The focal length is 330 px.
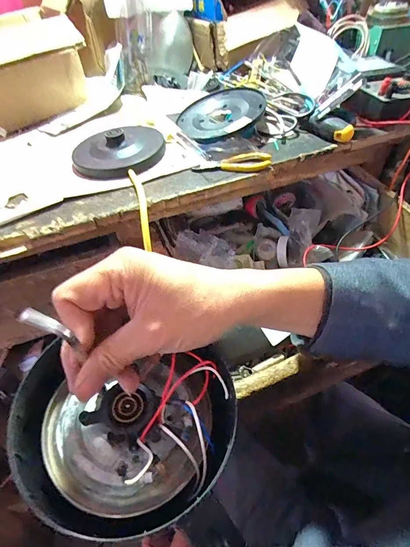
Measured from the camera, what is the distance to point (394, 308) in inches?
10.30

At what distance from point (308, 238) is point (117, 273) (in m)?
0.409

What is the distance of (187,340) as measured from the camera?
0.709 ft

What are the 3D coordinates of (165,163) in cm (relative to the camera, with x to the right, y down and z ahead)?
(-5.8, -16.0, 48.1)

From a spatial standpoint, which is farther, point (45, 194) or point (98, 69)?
point (98, 69)

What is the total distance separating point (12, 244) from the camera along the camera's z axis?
39.7cm

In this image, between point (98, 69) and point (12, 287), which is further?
point (98, 69)

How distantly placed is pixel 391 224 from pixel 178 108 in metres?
0.423

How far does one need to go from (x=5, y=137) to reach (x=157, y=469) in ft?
2.005

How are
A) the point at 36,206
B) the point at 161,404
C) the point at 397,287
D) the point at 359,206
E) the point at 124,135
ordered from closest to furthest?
the point at 161,404
the point at 397,287
the point at 36,206
the point at 124,135
the point at 359,206

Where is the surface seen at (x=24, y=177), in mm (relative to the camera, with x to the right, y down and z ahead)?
(-262, -140, 477)

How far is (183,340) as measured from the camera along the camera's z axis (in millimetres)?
215

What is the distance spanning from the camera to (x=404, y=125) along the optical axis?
484mm

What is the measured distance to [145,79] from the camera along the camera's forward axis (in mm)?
663

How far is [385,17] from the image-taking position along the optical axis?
23.47 inches

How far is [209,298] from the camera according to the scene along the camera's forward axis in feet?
0.711

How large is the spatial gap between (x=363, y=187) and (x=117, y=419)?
0.515m

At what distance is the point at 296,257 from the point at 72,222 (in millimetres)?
348

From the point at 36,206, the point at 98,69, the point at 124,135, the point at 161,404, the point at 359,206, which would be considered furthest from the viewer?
the point at 98,69

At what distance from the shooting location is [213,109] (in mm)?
541

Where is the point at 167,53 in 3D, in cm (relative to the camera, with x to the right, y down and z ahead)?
(-7.3, -43.2, 64.5)

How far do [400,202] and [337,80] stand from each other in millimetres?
246

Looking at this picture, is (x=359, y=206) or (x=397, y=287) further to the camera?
(x=359, y=206)
